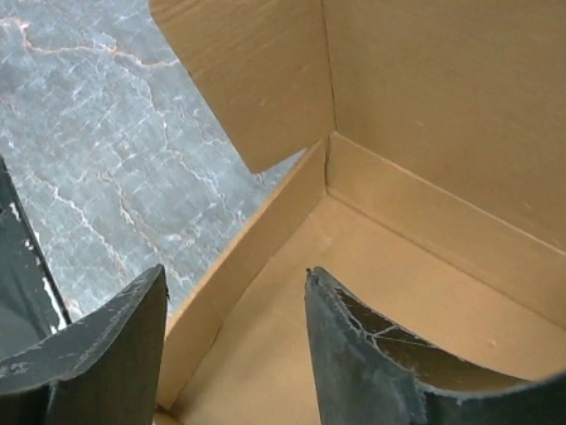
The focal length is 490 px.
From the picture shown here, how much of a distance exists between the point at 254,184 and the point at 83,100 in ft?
0.537

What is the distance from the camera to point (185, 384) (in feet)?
0.946

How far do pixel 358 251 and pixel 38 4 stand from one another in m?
0.374

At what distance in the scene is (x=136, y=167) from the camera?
1.184ft

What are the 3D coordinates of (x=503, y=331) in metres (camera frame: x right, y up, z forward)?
(0.131, -0.071, 0.304)

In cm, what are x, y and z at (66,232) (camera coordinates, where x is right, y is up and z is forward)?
(-15.4, -1.4, 33.6)

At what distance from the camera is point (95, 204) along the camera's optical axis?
0.346m

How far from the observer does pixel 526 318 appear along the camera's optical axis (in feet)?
1.003

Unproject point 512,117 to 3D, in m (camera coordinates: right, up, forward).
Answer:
(0.083, 0.034, 0.186)

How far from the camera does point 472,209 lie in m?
0.257

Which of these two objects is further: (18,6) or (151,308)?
(18,6)

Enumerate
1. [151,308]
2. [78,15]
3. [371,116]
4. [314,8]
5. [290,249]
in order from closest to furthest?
1. [151,308]
2. [314,8]
3. [371,116]
4. [290,249]
5. [78,15]

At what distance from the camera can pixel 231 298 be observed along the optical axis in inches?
11.74

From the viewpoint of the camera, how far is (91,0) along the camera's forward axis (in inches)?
17.56

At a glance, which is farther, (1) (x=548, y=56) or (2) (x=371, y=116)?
(2) (x=371, y=116)

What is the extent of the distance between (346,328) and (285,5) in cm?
12.4

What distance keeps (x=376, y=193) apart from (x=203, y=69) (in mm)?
162

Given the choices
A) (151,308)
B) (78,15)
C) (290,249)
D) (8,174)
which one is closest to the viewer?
(151,308)

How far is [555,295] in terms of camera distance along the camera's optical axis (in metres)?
0.276

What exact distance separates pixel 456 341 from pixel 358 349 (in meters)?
0.238

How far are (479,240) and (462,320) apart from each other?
0.060 metres

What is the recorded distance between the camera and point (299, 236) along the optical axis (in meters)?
0.333

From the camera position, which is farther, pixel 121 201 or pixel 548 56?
pixel 121 201
